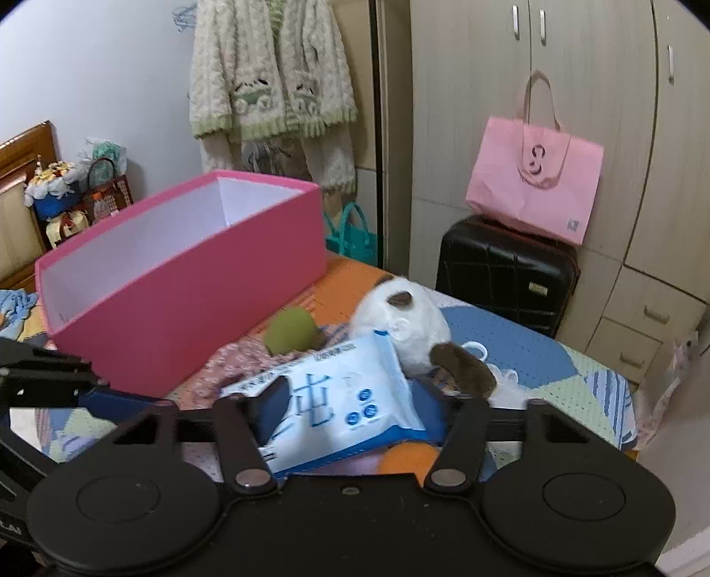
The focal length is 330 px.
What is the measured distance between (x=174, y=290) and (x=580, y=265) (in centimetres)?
97.2

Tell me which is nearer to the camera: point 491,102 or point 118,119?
point 491,102

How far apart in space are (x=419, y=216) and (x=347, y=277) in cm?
75.0

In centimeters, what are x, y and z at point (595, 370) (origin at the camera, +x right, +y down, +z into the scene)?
(23.9, 6.1, 25.3)

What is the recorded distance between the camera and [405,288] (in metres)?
0.24

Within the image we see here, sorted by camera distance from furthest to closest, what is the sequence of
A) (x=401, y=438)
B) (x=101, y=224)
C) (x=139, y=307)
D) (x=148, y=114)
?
(x=148, y=114) > (x=101, y=224) > (x=139, y=307) > (x=401, y=438)

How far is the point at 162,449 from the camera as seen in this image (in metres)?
0.06

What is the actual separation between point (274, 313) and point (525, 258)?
60.6 cm

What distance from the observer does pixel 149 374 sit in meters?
0.23

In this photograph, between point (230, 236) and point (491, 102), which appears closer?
point (230, 236)

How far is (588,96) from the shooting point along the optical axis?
0.52 metres

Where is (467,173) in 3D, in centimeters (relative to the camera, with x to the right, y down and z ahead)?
(34.2, -39.2, 86.4)

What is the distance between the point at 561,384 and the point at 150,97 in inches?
65.15

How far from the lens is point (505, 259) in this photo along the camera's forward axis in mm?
707

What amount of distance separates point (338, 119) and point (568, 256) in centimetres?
81.6

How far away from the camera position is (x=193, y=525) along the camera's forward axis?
3.9 cm

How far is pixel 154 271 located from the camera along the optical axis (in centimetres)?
20.9

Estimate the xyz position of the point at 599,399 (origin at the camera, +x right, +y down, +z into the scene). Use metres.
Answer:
(0.223, 0.082, 0.226)

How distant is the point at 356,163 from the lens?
4.012 ft

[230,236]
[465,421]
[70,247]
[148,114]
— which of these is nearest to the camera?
[465,421]

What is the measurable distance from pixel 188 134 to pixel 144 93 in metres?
0.32

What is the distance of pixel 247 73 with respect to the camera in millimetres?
759

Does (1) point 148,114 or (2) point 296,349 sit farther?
(1) point 148,114
